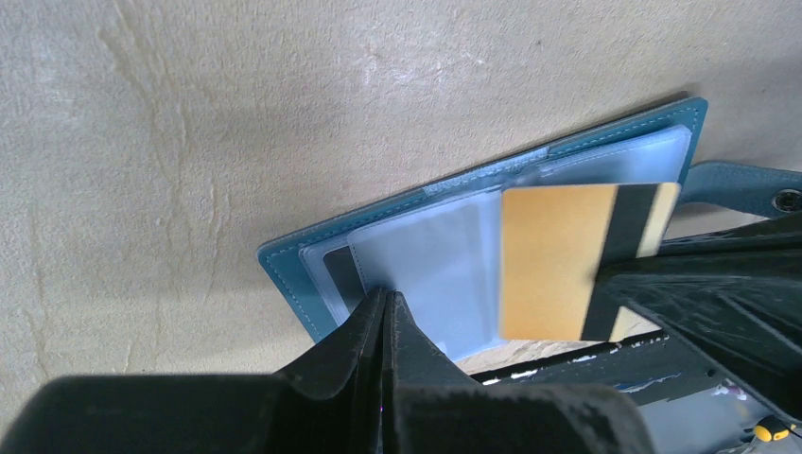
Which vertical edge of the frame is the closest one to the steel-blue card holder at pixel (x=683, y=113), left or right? right
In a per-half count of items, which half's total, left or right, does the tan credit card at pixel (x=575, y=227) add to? right
